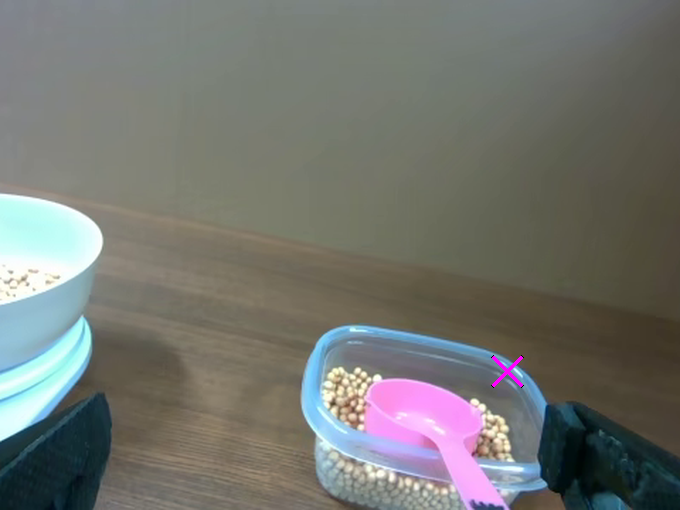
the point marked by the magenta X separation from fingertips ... 0.275 m
